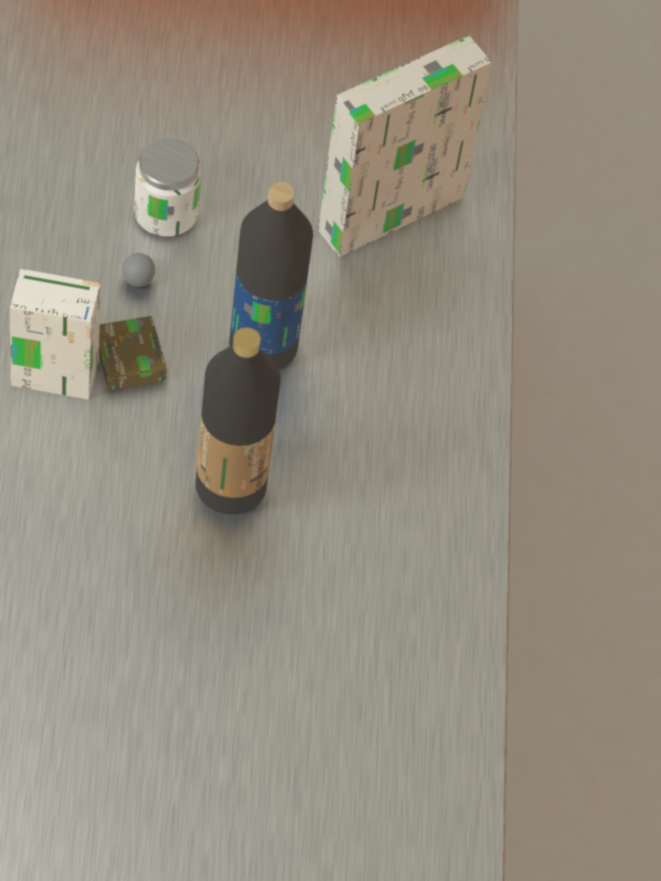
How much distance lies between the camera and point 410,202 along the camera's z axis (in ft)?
11.708

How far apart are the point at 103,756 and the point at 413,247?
0.837m

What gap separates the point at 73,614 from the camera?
3254mm

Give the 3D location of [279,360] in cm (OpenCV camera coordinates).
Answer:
(-6.4, -10.0, 345.1)

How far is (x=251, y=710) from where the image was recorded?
10.519 ft

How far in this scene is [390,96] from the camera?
336.9cm

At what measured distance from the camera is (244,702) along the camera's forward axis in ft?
10.534

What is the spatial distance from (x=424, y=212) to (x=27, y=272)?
58.1 cm

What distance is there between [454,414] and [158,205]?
1.512 ft

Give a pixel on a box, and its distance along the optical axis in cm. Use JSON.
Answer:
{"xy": [403, 144], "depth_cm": 344.4}

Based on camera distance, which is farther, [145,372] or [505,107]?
[505,107]

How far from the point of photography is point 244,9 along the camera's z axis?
378.7cm

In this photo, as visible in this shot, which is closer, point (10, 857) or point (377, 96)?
point (10, 857)

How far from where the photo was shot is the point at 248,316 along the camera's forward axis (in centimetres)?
337.7

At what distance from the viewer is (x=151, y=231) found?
140.02 inches

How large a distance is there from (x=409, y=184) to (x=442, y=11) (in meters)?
0.395

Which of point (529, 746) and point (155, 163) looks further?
point (529, 746)

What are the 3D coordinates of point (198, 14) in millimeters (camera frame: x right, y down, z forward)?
(-181, -584, 3776)
